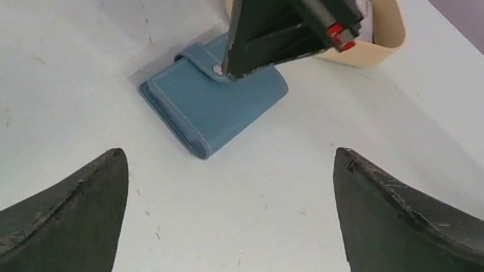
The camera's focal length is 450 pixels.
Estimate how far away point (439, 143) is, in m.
0.471
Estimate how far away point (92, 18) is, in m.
0.356
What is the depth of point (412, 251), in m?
0.083
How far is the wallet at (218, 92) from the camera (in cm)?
34.4
